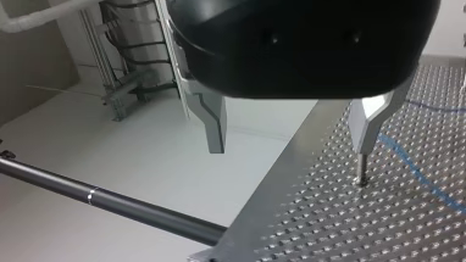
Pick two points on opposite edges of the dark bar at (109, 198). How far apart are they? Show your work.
True size ≈ 2.9 cm
Edge pixels: (106, 210), (112, 192)
Apparent size = sqrt((112 - 106)^2 + (210 - 192)^2) = 19 px
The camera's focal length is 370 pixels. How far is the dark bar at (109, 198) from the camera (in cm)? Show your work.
Distance = focal length * true size / apparent size = 370 * 2.9 / 19 = 56.5 cm
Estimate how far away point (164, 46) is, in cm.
208.6
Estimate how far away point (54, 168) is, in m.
1.799
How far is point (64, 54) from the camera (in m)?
2.509
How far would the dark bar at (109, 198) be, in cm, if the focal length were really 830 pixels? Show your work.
Distance = focal length * true size / apparent size = 830 * 2.9 / 19 = 126.7 cm
